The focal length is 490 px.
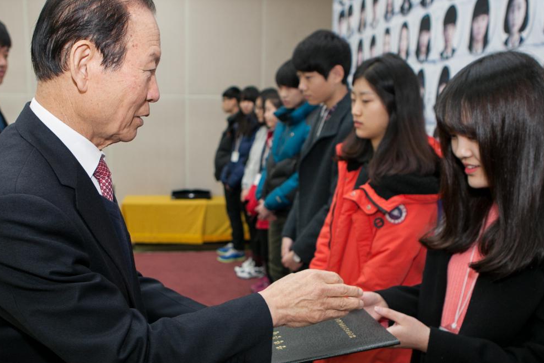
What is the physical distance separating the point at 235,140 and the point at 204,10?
213 cm

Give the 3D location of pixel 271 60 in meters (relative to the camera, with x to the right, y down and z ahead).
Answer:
(0.00, -1.57, 6.37)

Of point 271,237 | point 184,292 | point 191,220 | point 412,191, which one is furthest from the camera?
point 191,220

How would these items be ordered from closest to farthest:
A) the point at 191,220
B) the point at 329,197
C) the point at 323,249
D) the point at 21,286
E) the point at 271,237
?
the point at 21,286
the point at 323,249
the point at 329,197
the point at 271,237
the point at 191,220

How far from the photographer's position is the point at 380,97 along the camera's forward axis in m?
1.80

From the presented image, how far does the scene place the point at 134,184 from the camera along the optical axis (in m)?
6.32

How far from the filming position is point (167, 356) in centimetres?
83

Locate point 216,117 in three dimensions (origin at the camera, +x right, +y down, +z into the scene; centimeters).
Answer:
(-73, -84, 640)

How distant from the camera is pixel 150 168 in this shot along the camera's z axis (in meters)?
6.33

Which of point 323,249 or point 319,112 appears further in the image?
point 319,112

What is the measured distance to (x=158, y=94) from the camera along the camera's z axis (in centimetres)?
100

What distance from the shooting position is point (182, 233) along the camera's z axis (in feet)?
19.1

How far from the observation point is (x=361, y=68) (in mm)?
1899

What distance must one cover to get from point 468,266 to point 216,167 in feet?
13.8

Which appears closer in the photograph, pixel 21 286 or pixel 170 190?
pixel 21 286

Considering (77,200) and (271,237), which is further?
(271,237)

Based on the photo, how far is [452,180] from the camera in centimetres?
128

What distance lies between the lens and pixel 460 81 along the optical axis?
1.13 meters

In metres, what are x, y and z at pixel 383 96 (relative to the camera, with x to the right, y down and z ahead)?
(0.41, -0.31, 1.79)

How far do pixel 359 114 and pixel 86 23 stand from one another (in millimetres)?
1187

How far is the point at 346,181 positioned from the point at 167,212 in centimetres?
414

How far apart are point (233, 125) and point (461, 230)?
4.01 meters

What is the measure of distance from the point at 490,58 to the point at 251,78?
5.42 metres
